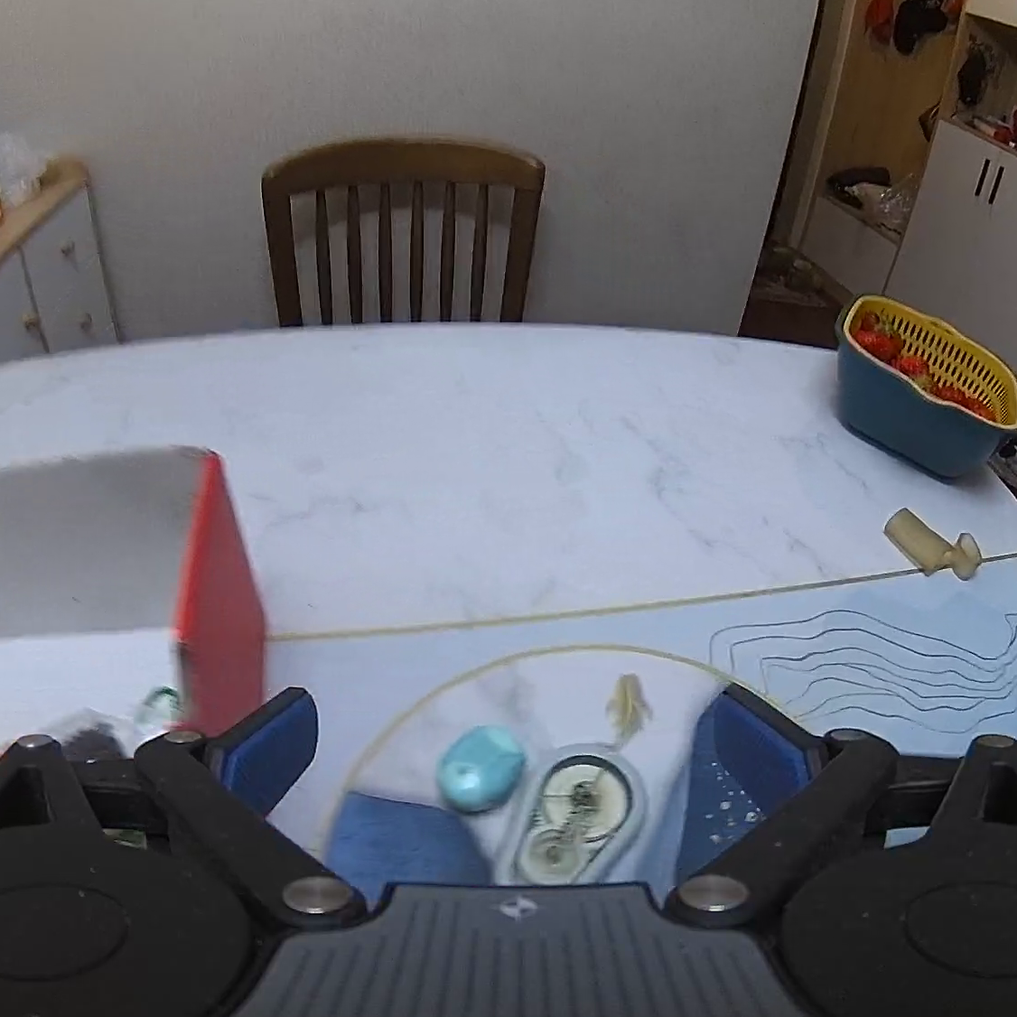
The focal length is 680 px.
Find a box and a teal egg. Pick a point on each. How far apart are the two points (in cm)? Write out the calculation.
Box: at (19, 599), depth ≈ 27.3 cm
Teal egg: at (480, 766), depth ≈ 25.9 cm
Gap across the image ≈ 24.5 cm
Depth gap = 27.3 − 25.9 = 1.4 cm
Distance = √(gap across the image² + depth gap²) = √(24.5² + 1.4²) = 24.5 cm
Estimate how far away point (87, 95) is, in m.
0.759
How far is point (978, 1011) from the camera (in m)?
0.034
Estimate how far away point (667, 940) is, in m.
0.051
